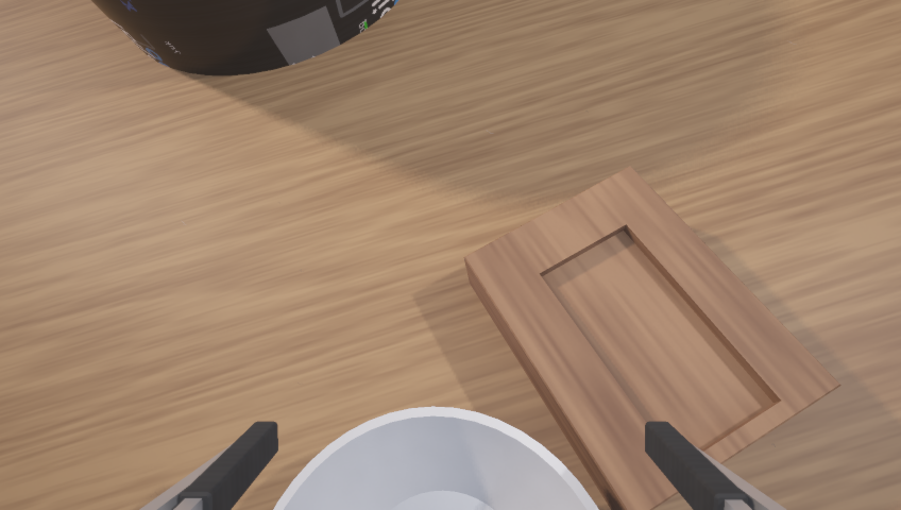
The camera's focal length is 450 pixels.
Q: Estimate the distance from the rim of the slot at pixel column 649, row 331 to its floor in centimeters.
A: About 0.5 cm.
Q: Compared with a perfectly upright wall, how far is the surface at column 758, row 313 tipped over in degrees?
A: About 90 deg.
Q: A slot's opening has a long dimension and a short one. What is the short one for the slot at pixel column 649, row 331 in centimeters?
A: About 3.8 cm.
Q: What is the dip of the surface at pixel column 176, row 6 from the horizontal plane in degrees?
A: About 86 deg.
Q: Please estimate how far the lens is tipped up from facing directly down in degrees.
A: About 27 deg.
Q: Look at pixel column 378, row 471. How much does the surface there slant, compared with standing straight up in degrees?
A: About 41 deg.
